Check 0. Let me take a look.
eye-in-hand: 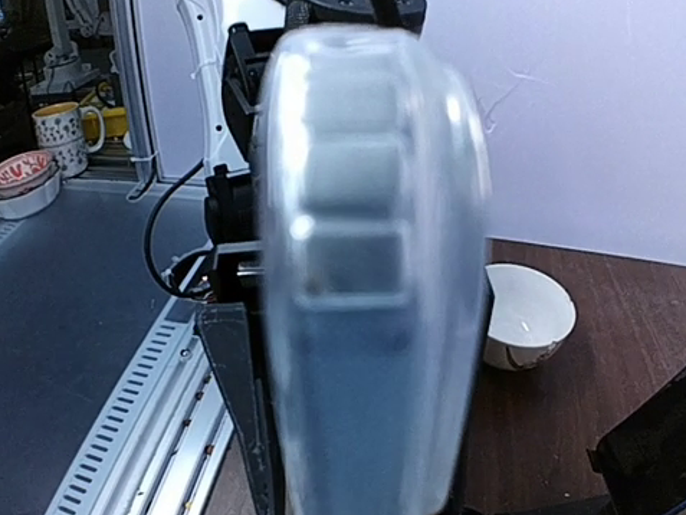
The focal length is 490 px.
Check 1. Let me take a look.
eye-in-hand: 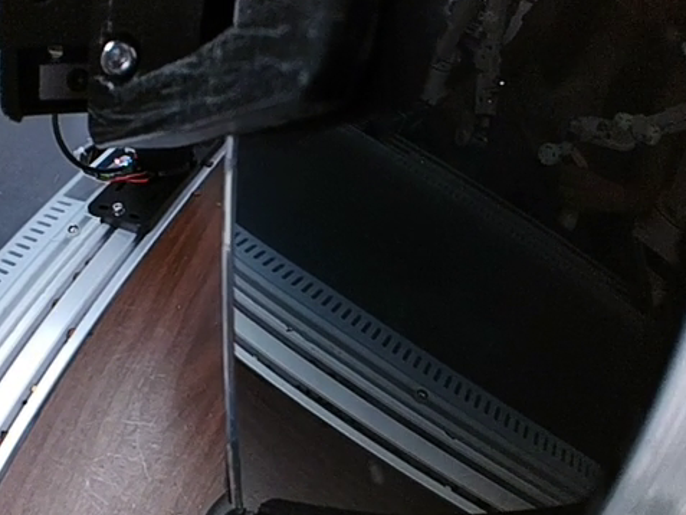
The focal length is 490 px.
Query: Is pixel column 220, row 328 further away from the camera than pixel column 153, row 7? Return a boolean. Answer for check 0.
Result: False
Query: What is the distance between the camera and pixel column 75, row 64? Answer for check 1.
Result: Pixel column 75, row 64 sits 100 millimetres from the camera.
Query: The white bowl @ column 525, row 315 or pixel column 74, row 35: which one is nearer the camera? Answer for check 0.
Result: Of the white bowl @ column 525, row 315 and pixel column 74, row 35, the shallower in depth is the white bowl @ column 525, row 315.
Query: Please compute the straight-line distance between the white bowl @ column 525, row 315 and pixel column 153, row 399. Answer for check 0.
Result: Going straight from the white bowl @ column 525, row 315 to pixel column 153, row 399 covers 375 millimetres.
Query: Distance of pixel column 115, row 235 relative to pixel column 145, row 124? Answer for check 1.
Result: From pixel column 145, row 124 to pixel column 115, row 235 it is 378 millimetres.
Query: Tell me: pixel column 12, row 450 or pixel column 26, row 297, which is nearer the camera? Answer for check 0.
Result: Of pixel column 12, row 450 and pixel column 26, row 297, the one in front from the camera's view is pixel column 12, row 450.
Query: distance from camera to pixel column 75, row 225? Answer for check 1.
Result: Measured from the camera, pixel column 75, row 225 is 408 millimetres away.
